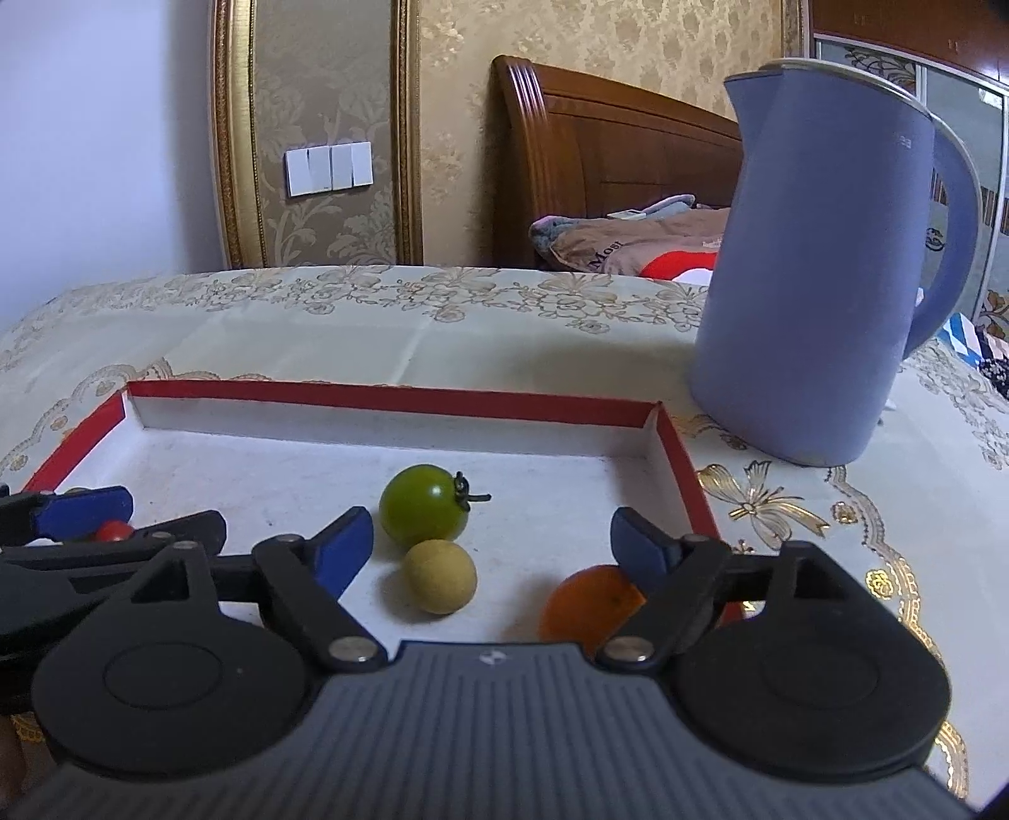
**Question:** If the image is rotated 180 degrees, which side of the tall blue kettle at (811, 323) does the pale yellow ball at (439, 571) end up on: right or left?
(A) left
(B) right
**Answer:** (B) right

**Question:** If the green tomato at (422, 505) is towed to the right on screen, is it being pulled toward the tall blue kettle at (811, 323)?
(A) yes
(B) no
**Answer:** (A) yes

